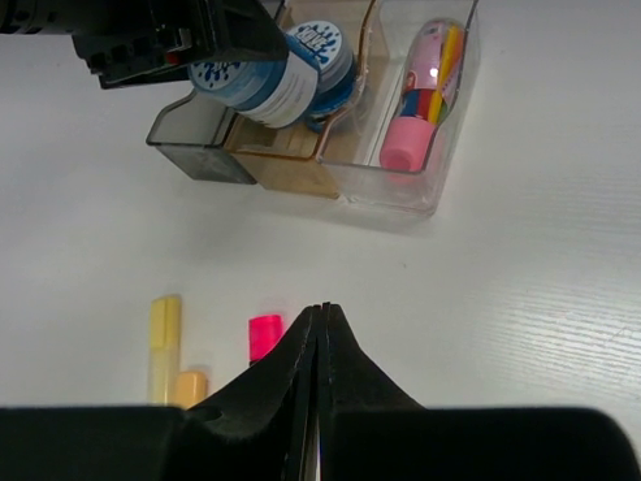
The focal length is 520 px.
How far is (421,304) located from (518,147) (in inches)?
5.59

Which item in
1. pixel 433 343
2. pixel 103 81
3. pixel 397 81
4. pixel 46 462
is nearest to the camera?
pixel 46 462

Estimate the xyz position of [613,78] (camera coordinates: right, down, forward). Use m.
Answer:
(0.222, -0.123, 0.380)

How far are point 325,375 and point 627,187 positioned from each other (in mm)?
330

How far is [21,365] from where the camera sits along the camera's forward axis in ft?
1.51

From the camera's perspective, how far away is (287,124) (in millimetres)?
369

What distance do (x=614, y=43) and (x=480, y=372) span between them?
0.915 ft

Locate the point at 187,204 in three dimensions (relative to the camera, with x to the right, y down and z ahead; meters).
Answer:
(-0.121, -0.032, 0.475)

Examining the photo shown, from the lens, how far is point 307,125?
397mm

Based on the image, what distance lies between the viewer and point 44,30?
0.24 m

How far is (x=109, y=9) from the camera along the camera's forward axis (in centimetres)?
25.2

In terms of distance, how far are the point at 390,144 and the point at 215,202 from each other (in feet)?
0.57

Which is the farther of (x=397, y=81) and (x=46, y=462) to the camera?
(x=397, y=81)

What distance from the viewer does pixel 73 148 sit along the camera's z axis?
56.8cm

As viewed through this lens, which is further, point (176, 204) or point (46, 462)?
point (176, 204)

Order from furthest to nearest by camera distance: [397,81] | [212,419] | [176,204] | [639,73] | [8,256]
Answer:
[8,256] > [176,204] > [397,81] > [639,73] > [212,419]

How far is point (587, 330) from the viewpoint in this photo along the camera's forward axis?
312mm

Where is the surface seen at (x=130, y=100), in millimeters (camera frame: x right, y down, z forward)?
(-206, -152, 569)

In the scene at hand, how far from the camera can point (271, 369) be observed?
97mm

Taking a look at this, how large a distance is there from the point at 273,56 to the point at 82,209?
30.1 cm

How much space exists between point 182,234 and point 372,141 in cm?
18.6

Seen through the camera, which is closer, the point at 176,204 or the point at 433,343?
the point at 433,343

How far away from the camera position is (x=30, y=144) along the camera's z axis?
598 mm
